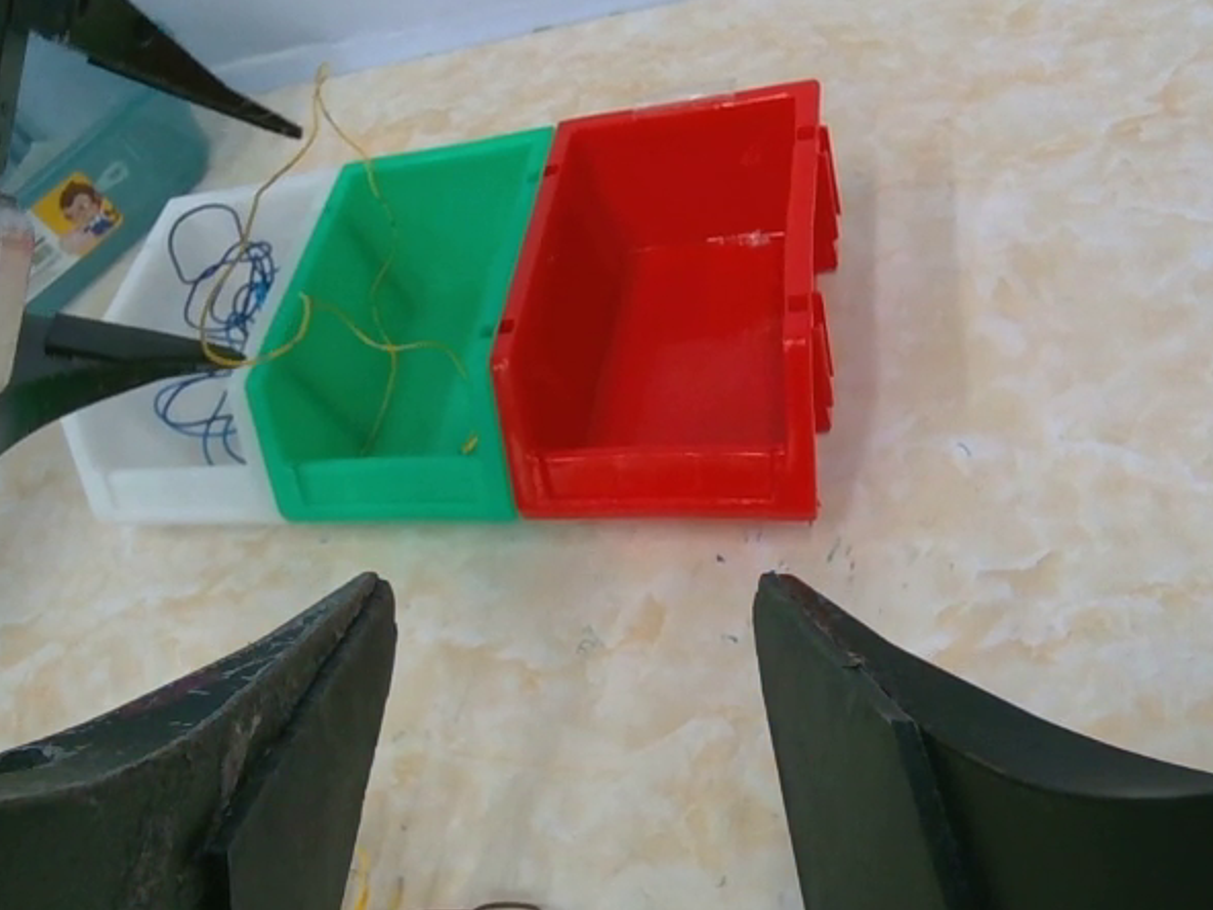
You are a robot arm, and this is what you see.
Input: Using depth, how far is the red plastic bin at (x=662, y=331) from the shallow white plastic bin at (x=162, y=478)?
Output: ~25.3 cm
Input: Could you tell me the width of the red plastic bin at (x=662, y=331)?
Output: ~12.2 cm
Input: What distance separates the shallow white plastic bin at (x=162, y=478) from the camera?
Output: ~42.9 cm
